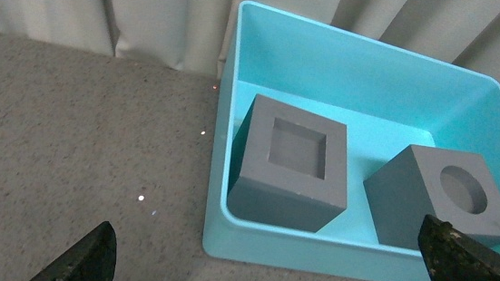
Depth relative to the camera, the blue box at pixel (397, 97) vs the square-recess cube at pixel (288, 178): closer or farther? farther
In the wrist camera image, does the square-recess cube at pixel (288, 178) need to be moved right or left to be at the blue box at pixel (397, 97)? right
